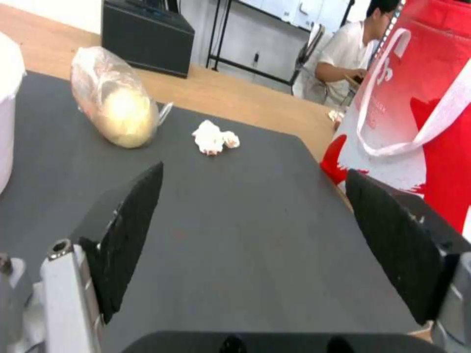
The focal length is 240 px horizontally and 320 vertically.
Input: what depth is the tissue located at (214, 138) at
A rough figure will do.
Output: It's about 41 cm away.
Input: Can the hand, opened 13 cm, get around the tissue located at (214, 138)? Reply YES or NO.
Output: YES
